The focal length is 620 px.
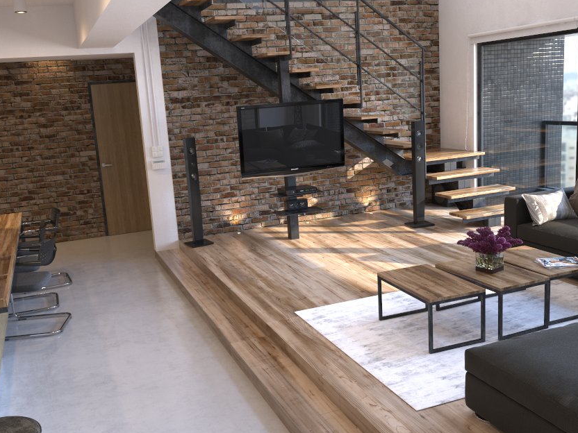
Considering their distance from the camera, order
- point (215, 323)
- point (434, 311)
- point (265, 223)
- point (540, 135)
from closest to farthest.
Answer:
point (434, 311) → point (215, 323) → point (540, 135) → point (265, 223)

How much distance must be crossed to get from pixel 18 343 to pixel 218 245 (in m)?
2.50

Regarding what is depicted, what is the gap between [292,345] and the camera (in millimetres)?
4033

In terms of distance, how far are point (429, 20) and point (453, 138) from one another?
1553 millimetres

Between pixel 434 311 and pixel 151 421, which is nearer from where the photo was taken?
pixel 151 421

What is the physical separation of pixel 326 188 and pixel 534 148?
247 centimetres

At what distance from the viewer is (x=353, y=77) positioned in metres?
6.67

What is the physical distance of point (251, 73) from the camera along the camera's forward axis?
6760mm

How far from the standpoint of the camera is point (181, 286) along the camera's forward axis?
19.4ft

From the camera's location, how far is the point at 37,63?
26.1 feet

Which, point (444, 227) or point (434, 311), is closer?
point (434, 311)

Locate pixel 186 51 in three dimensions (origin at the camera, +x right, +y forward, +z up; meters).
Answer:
(-1.16, 6.92, 1.86)

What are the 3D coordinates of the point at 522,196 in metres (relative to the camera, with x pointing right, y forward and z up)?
(2.03, 5.41, 0.17)

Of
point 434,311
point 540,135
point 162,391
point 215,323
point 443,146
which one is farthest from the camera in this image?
point 443,146

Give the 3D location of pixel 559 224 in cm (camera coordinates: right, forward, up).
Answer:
(227, 523, -7)

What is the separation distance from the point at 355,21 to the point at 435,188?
2.72 meters

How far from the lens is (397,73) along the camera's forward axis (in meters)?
6.87

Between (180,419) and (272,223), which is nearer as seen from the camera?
(180,419)

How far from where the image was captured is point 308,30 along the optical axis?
21.0ft

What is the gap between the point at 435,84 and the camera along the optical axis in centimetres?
820

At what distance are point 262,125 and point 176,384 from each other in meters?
3.17

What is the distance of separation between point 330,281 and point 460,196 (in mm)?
2341

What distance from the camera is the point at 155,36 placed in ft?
22.2
